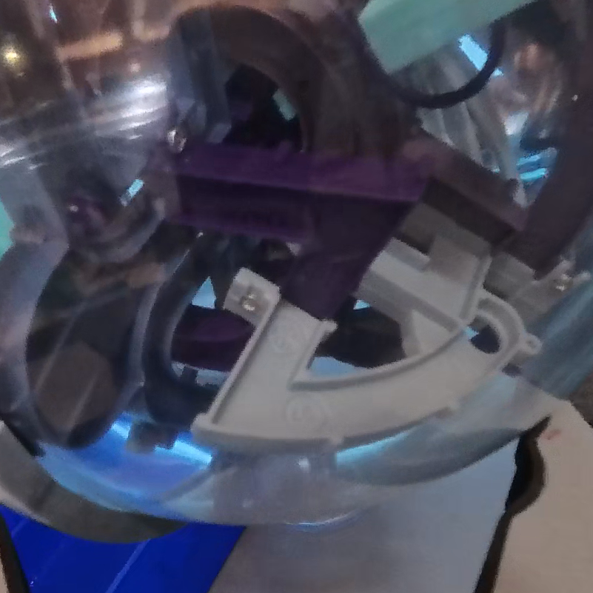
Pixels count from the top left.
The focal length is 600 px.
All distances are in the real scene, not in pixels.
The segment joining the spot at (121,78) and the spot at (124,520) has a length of 6.1 centimetres.
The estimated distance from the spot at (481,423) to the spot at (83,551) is 53.0 centimetres.
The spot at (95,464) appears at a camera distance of 7.8 centimetres.
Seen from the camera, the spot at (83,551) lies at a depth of 51.4 centimetres.
